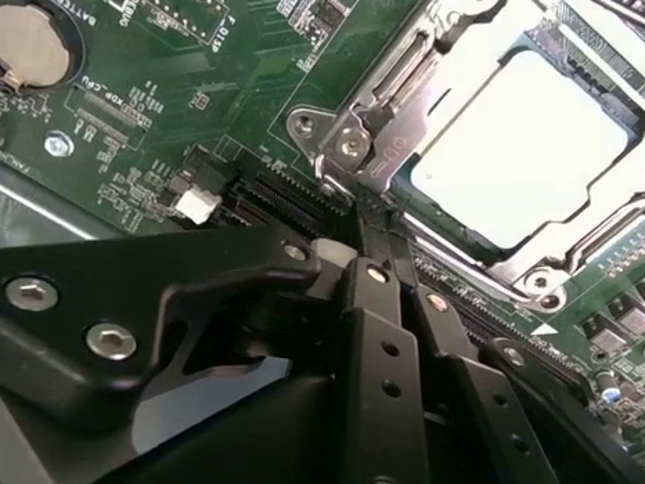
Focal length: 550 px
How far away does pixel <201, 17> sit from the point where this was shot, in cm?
13.5 cm
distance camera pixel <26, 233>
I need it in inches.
6.1 in
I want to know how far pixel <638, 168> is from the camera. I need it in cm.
13.8 cm
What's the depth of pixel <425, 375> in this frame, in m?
0.105 m
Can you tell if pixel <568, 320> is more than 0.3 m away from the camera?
no
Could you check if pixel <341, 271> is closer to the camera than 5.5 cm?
no
